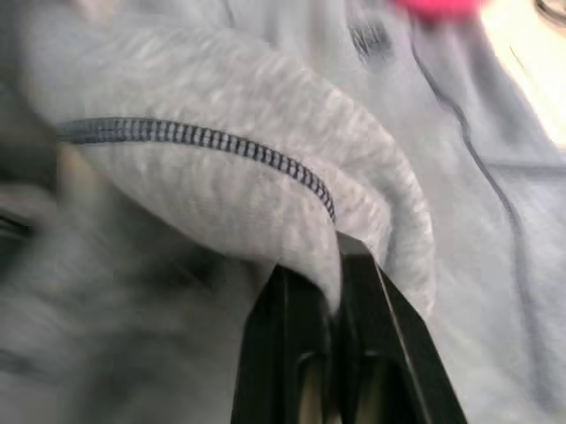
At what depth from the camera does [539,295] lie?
7.14 inches

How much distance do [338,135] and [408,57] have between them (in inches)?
6.86

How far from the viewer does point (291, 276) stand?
6.4cm

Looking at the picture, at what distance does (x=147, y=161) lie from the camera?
2.79 inches

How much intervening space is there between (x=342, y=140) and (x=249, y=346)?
2.38 inches

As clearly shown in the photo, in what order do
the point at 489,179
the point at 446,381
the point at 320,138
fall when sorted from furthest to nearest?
the point at 489,179, the point at 320,138, the point at 446,381

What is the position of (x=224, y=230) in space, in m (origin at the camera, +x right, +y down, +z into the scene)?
(-0.011, 0.004, 0.069)

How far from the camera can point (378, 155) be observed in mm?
105

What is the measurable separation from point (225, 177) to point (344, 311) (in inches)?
1.30

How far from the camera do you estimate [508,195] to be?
0.674ft

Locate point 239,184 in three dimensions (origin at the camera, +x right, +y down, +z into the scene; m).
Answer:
(-0.008, -0.005, 0.066)

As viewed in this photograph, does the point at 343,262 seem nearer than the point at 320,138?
Yes

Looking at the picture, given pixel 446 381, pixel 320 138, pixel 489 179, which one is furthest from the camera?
pixel 489 179

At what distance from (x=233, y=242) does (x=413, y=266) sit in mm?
71

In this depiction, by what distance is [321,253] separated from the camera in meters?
0.064

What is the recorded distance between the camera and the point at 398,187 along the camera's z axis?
0.108m

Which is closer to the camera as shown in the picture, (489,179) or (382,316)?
(382,316)

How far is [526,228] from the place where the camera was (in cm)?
19.7

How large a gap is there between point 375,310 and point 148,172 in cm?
5.2

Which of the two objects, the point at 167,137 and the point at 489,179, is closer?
the point at 167,137

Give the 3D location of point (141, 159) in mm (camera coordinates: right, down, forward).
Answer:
(-28, -11, 71)

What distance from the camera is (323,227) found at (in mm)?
66
